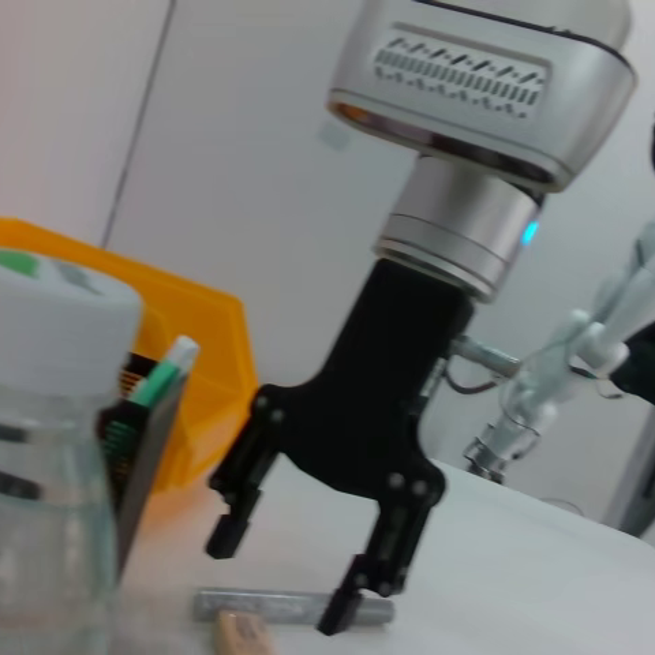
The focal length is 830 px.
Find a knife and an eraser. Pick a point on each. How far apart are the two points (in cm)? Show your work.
Knife: pixel (281, 605), depth ≈ 40.5 cm
Eraser: pixel (238, 631), depth ≈ 36.8 cm
Difference in the image plane ≈ 2.0 cm
Depth difference = 40.5 - 36.8 = 3.7 cm
Straight-line distance = √(difference in the image plane² + depth difference²) = √(2.0² + 3.7²) = 4.2 cm
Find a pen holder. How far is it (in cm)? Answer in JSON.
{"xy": [146, 459], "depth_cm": 34.4}
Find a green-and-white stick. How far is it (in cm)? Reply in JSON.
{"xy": [164, 375], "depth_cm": 34.7}
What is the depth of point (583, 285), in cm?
236.9
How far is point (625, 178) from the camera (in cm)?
231.3
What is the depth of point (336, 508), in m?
0.579
